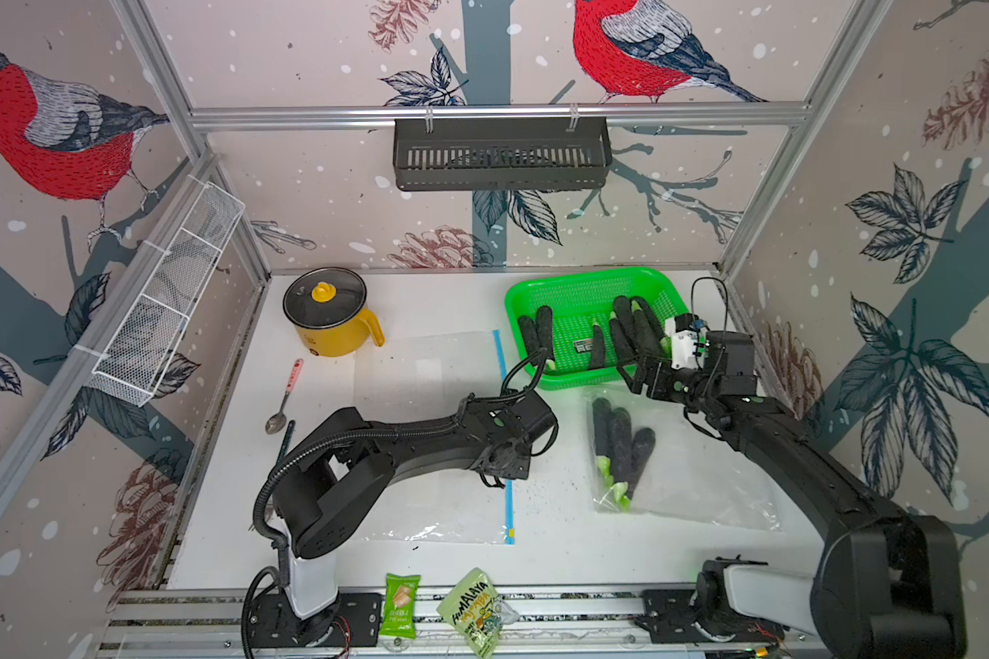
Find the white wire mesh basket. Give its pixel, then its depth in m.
(145, 336), 0.828 m
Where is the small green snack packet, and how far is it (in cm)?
(399, 619), 73.5 cm
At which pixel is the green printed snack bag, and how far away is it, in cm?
(473, 604), 75.1 cm
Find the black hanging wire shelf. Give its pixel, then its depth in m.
(466, 155), 1.083 m
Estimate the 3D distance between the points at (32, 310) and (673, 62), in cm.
110.2
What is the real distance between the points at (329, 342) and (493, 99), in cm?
59.6
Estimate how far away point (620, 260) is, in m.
1.260
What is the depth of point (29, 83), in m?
0.639
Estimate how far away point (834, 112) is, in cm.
91.7
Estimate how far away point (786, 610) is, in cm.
53.3
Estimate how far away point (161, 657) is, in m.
0.726
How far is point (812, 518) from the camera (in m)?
0.494
